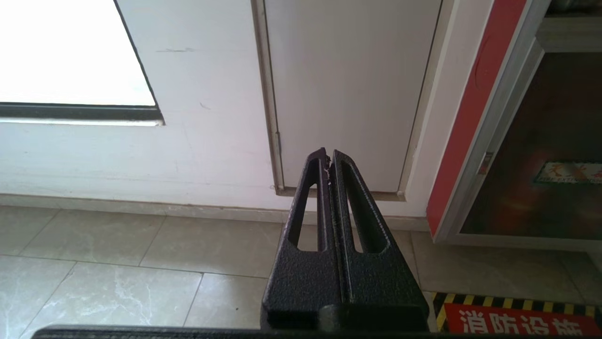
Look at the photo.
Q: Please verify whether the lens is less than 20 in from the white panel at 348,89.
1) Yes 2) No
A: 2
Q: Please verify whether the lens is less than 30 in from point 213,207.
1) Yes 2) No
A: 2
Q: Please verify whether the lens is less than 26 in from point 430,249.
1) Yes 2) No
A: 2
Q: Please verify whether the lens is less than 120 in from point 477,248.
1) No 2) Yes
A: 2
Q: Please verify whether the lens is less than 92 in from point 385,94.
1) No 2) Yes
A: 2
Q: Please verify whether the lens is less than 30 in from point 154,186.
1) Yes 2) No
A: 2
